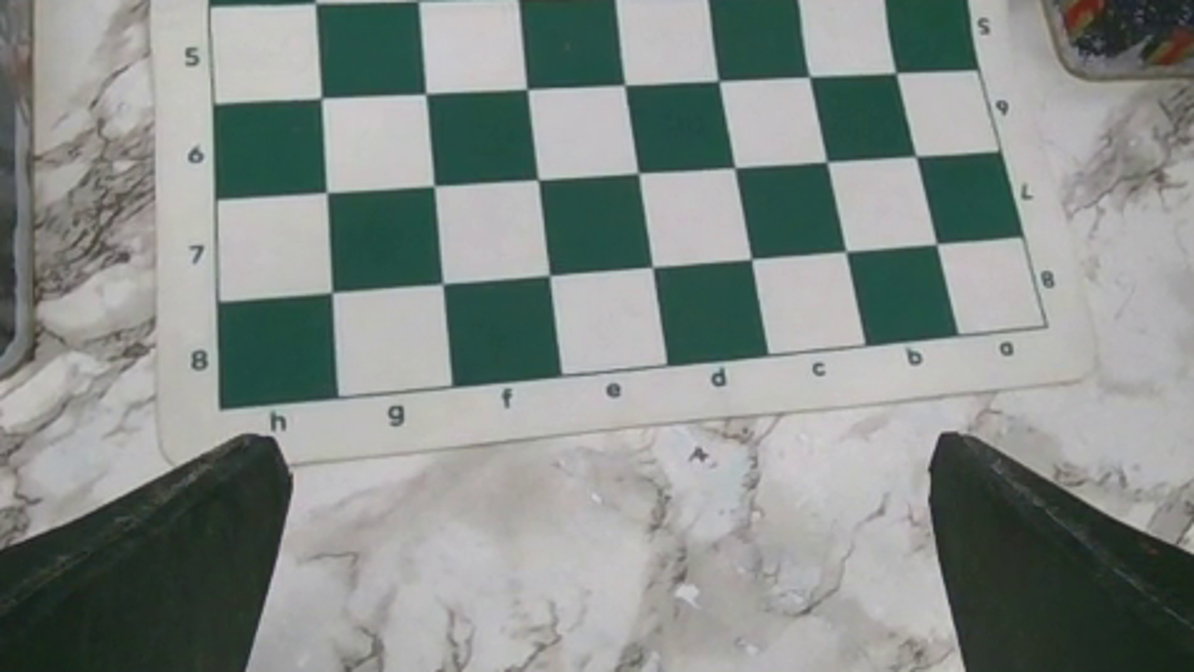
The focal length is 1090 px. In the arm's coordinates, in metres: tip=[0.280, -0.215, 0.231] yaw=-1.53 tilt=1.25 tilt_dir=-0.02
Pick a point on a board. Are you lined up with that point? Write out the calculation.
Board: at (605, 181)
Spot straight below the gripper: (515, 623)
Gap right in the picture ≈ 0.026 m
Gap up in the picture ≈ 0.156 m
Picture right, in the arm's axes = (cos(yaw), sin(yaw)) = (cos(-1.53), sin(-1.53)) = (0.041, -0.999)
Picture up, in the arm's axes = (-sin(yaw), cos(yaw)) = (0.999, 0.041)
Move = gap right * picture right + gap up * picture up = 0.026 * (0.041, -0.999) + 0.156 * (0.999, 0.041) = (0.157, -0.020) m
New position = tip + move = (0.280, -0.215) + (0.157, -0.020) = (0.437, -0.235) m
Length of the move = sqrt(0.157^2 + (-0.020)^2) = 0.158 m
Lined up (within 0.02 m)? 0.158 >= 0.02, so no
